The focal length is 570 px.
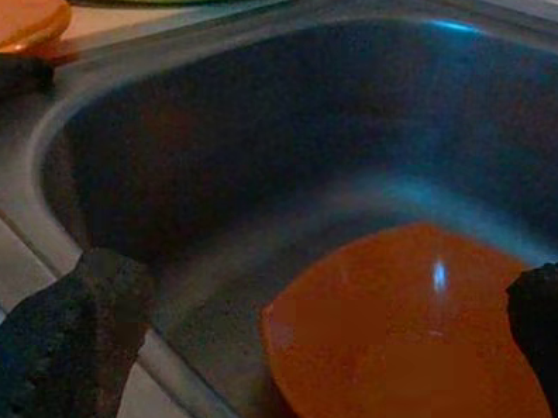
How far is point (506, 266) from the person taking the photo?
38.0 centimetres

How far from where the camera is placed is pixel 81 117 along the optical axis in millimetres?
291

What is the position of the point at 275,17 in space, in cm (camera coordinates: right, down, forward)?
(-0.2, -13.8, 41.0)

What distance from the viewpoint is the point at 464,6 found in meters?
0.436

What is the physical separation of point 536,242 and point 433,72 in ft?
0.506

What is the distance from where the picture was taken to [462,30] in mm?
415

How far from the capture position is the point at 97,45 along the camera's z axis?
351 mm

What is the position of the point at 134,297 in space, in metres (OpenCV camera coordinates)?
(-0.024, 0.015, 0.093)

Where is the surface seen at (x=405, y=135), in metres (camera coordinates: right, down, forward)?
(0.104, -0.060, 0.462)

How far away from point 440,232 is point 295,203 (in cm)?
12.3

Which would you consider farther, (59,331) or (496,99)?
(496,99)

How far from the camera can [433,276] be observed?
383 mm

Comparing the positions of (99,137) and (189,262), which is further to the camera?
(189,262)

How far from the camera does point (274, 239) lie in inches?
17.73

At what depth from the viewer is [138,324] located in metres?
0.096

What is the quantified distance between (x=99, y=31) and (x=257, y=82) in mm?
107

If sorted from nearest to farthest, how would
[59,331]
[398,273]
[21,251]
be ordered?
[59,331] < [21,251] < [398,273]

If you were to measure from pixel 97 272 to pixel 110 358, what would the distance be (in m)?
0.013

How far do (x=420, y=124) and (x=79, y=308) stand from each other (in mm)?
411

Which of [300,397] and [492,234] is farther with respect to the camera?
[492,234]

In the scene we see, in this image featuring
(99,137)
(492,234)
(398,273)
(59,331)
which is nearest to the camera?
(59,331)

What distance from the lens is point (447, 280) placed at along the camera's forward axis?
1.257ft

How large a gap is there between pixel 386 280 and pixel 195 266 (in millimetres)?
137
